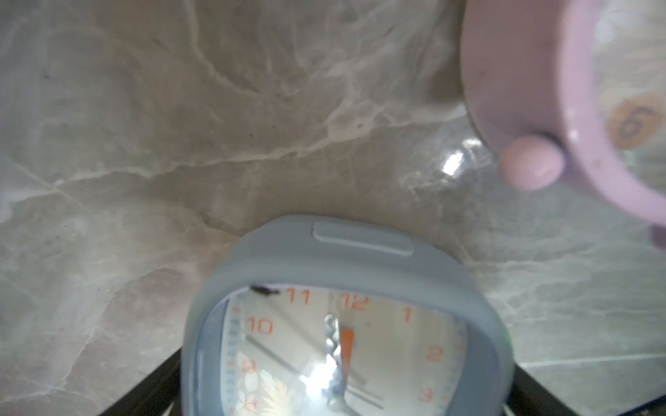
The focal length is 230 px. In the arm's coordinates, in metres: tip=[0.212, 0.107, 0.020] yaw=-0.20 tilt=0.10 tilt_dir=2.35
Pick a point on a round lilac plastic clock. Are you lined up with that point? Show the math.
Round lilac plastic clock: at (577, 107)
Where the gripper would land: (335, 309)
Error right in the picture: about 0.042 m
Error up in the picture: about 0.083 m
Picture right, in the arm's axes = (cos(yaw), sin(yaw)) = (cos(-0.20), sin(-0.20)) = (0.980, -0.199)
Picture up, in the arm's axes = (-sin(yaw), cos(yaw)) = (0.199, 0.980)
Move = error right * picture right + error up * picture up = 0.042 * (0.980, -0.199) + 0.083 * (0.199, 0.980) = (0.058, 0.073) m
New position = tip + move = (0.212, 0.107) + (0.058, 0.073) = (0.270, 0.180) m
Length of the move = sqrt(0.058^2 + 0.073^2) = 0.093 m
Lined up (within 0.02 m)? 0.093 >= 0.02, so no
